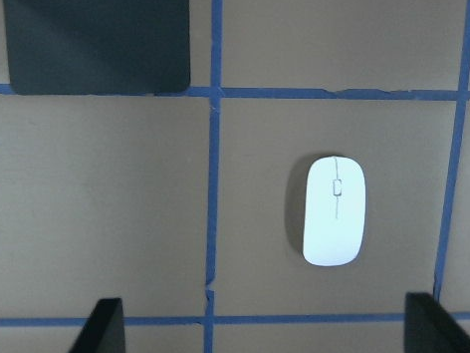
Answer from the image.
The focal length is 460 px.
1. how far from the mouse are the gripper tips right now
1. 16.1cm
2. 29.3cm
2
